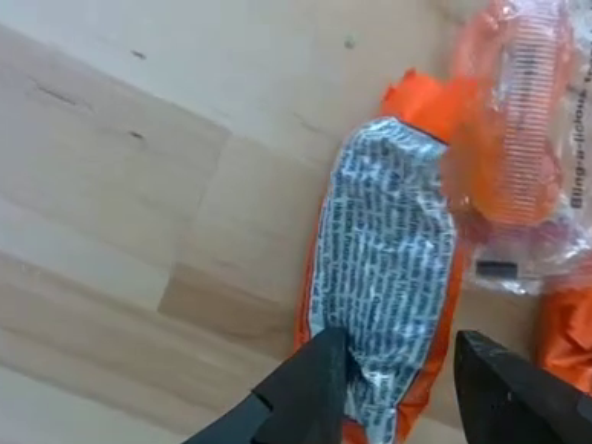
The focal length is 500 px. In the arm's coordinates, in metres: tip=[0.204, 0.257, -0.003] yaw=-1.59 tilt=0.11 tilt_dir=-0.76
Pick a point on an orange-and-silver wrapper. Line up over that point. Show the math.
Orange-and-silver wrapper: at (380, 284)
Going straight down, the gripper lands at: (412, 357)
Offset right in the picture ≈ -0.008 m
Offset up in the picture ≈ 0.020 m
Picture right, in the arm's axes = (cos(yaw), sin(yaw)) = (cos(-1.59), sin(-1.59)) = (-0.019, -1.000)
Picture up, in the arm's axes = (-sin(yaw), cos(yaw)) = (1.000, -0.019)
Move = offset right * picture right + offset up * picture up = -0.008 * (-0.019, -1.000) + 0.020 * (1.000, -0.019) = (0.020, 0.008) m
New position = tip + move = (0.204, 0.257) + (0.020, 0.008) = (0.224, 0.265) m
Distance to move = sqrt(0.020^2 + 0.008^2) = 0.022 m
Lined up already (within 0.02 m)? 0.022 >= 0.02, so no
